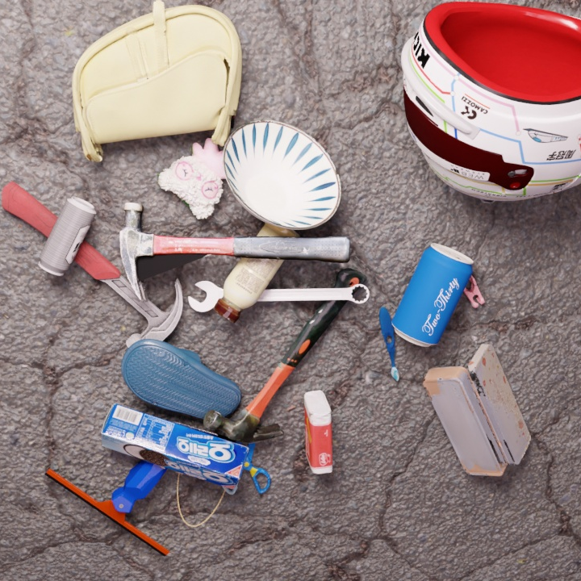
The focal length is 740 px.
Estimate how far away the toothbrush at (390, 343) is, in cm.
119.0
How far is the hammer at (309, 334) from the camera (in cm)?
116.1
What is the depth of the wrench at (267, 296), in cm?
112.1
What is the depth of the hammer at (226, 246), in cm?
104.4
